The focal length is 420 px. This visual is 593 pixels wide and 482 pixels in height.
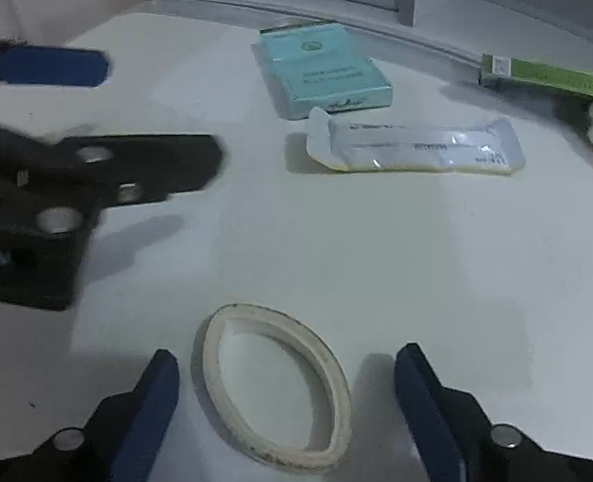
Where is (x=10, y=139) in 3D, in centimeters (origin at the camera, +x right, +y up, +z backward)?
(-6.4, 2.3, -7.7)

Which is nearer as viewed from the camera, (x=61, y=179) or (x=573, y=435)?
(x=61, y=179)

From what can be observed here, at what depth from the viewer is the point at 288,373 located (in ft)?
0.414

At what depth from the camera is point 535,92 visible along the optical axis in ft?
0.740

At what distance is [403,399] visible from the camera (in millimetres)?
108

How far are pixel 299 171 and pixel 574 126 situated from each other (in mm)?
171

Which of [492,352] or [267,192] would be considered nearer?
[492,352]

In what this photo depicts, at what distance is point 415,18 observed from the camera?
28.4 cm

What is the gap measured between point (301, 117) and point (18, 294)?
169 mm

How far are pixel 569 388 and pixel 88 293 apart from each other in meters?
0.179

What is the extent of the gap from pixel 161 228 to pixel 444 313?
114 millimetres

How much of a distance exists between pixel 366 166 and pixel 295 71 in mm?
83

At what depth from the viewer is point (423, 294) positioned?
0.141 metres

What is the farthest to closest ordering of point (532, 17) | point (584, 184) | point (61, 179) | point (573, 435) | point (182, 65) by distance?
point (532, 17) → point (182, 65) → point (584, 184) → point (573, 435) → point (61, 179)

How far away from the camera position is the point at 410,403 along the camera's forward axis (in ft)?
0.333

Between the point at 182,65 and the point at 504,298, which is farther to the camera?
the point at 182,65

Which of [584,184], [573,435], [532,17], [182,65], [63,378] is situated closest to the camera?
[573,435]

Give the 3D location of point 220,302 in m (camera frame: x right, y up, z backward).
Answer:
(-0.026, -0.021, -0.144)

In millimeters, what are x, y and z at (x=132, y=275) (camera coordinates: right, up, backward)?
(-63, -13, -153)

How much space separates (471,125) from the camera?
7.99 inches

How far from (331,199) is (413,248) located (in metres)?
0.040

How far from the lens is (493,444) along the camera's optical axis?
0.069m

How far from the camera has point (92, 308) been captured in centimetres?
14.4
